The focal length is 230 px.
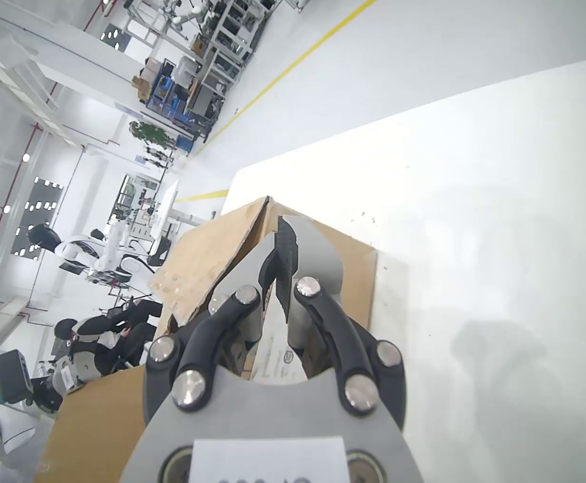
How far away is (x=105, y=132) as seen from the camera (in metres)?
5.610

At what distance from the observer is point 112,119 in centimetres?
555.7

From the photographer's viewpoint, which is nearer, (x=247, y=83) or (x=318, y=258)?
(x=318, y=258)

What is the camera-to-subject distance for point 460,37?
931 mm

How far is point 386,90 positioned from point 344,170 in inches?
46.06

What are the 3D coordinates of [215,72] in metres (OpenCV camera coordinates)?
(-1.617, -3.466, 4.360)

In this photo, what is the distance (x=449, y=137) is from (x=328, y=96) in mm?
1679

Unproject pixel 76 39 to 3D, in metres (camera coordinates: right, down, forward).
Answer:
(-4.554, -4.272, 3.934)

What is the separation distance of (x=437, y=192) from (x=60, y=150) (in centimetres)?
844.6

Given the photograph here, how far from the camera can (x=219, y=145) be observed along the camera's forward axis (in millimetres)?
3890

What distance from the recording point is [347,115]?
139.4cm

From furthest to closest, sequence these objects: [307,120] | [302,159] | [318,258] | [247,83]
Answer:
1. [247,83]
2. [307,120]
3. [302,159]
4. [318,258]

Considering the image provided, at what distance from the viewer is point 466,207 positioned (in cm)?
21.5

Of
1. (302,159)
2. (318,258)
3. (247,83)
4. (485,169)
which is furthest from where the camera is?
(247,83)

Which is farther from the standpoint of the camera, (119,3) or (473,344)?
(119,3)

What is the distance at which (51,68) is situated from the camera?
3.761 metres

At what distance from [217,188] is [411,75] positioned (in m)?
2.660

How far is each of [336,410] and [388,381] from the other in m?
0.019

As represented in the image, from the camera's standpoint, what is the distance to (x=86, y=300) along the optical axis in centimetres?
509.6

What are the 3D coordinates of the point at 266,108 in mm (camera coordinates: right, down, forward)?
(-330, -1542, 2559)

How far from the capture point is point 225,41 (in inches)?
160.10

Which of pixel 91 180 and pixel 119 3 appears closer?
pixel 119 3

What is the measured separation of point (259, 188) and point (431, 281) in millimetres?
487
